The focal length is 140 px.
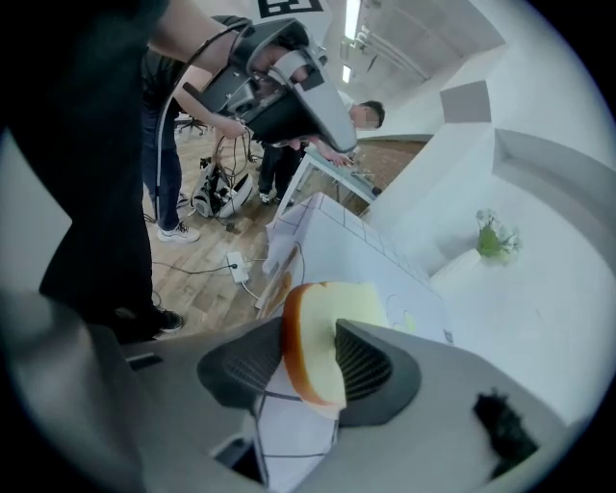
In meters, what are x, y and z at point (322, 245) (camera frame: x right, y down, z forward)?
(0.024, -0.001, 0.237)

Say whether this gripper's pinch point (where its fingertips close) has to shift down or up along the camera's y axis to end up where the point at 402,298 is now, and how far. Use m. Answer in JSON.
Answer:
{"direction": "down", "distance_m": 0.062}

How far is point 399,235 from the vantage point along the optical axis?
2.269ft

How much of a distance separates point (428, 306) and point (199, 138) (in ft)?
10.845

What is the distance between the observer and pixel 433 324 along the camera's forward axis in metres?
0.283

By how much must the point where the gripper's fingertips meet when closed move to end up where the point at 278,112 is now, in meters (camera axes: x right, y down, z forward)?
(-0.026, -0.199, 0.018)

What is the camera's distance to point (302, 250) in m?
0.205

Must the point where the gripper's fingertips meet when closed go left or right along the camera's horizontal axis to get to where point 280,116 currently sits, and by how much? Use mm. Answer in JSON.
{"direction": "left", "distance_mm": 24}

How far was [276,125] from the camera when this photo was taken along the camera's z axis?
0.454 ft

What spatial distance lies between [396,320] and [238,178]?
2.018 m

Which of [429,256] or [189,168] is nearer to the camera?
[429,256]

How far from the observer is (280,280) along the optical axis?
189mm

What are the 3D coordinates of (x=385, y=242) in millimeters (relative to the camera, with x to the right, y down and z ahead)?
(239, -10, 420)

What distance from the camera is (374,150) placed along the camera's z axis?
2.309 m

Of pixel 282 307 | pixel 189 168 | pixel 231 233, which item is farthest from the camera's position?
pixel 189 168

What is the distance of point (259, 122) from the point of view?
0.461 ft

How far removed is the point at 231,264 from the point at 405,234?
1.073m

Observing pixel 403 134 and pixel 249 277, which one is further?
pixel 403 134

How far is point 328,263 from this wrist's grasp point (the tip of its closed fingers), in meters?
0.117

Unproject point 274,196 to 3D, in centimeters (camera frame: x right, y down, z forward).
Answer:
(-40.9, -58.7, 168.4)

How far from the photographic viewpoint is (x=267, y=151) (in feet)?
4.191

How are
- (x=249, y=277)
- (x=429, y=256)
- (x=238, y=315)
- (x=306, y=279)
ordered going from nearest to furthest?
(x=306, y=279) → (x=429, y=256) → (x=238, y=315) → (x=249, y=277)

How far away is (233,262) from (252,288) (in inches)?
8.76

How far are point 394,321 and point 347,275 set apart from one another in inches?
4.55

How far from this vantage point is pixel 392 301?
24.0 cm

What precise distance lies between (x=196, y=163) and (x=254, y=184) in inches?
31.22

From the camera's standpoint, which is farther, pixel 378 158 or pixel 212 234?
pixel 378 158
